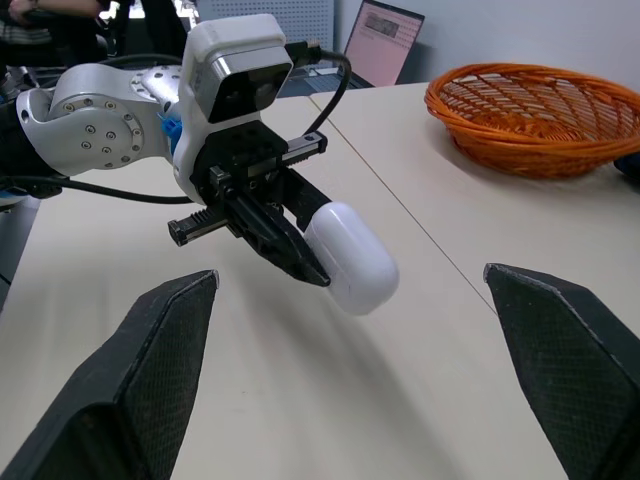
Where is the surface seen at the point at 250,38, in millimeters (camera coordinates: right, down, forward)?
(-34, -96, 184)

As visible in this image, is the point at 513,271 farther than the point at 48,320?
No

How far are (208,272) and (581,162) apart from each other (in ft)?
1.618

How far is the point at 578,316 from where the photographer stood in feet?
0.225

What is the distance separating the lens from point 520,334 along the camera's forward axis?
88 mm

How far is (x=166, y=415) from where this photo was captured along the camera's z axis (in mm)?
70

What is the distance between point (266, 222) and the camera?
0.671 ft

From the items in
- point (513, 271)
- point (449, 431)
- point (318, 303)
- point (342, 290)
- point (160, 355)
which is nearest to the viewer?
point (160, 355)

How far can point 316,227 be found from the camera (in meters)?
0.194

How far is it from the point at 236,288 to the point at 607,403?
30.2 cm

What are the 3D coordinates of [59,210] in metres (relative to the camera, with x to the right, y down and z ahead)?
(-0.282, -0.033, 0.416)

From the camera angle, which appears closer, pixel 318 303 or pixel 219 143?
pixel 219 143

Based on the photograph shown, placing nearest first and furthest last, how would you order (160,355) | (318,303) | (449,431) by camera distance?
1. (160,355)
2. (449,431)
3. (318,303)

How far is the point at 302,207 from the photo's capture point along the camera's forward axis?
0.235m

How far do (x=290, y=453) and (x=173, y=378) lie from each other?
193 millimetres

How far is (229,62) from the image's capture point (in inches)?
7.06

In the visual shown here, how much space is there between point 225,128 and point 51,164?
0.432ft

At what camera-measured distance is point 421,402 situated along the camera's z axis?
26.8 cm

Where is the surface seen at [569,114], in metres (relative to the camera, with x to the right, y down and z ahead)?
(0.370, -0.189, 0.576)

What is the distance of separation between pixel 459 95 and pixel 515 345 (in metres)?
0.617

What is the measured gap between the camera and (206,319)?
0.095 meters

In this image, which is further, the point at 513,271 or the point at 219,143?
the point at 219,143

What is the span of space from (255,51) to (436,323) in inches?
9.62
